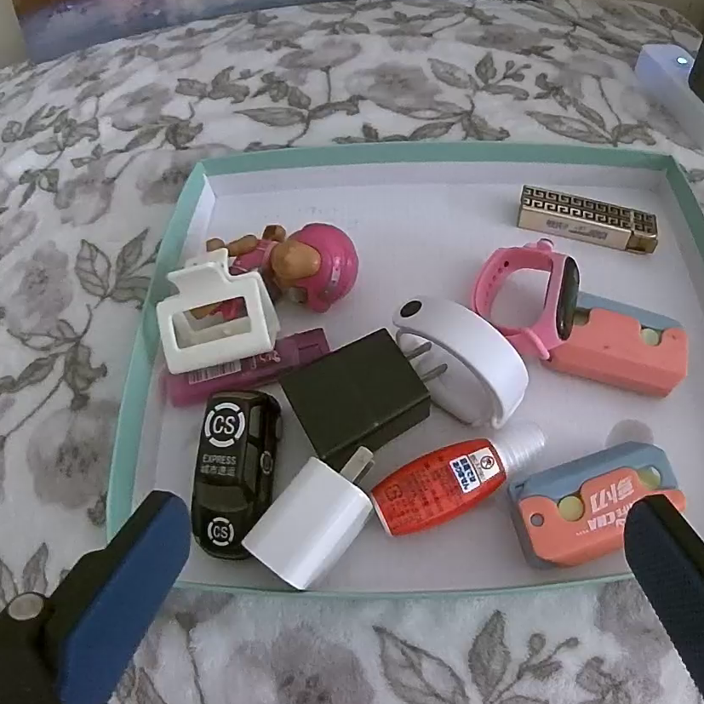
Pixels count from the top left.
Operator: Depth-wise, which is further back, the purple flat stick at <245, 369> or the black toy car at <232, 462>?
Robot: The purple flat stick.
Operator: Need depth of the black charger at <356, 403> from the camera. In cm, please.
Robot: 20.6 centimeters.
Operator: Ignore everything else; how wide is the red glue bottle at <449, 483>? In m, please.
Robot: 0.026 meters.
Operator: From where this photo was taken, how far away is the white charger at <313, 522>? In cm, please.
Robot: 17.2 centimeters.
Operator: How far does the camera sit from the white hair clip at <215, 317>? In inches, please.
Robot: 9.4 inches.
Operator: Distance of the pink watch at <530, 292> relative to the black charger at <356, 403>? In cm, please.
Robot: 11.5 centimeters.
